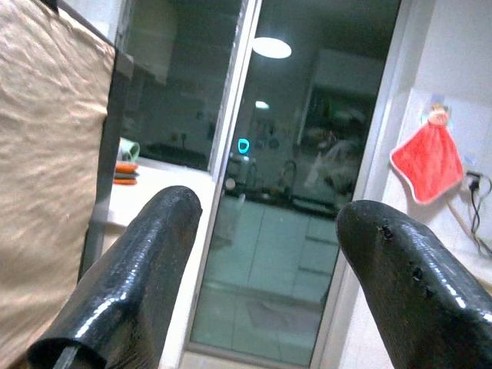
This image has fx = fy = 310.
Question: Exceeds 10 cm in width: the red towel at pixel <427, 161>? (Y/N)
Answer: Y

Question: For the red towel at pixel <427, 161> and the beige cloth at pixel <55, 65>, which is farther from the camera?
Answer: red towel

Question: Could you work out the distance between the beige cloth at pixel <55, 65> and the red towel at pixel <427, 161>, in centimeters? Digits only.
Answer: 103.3

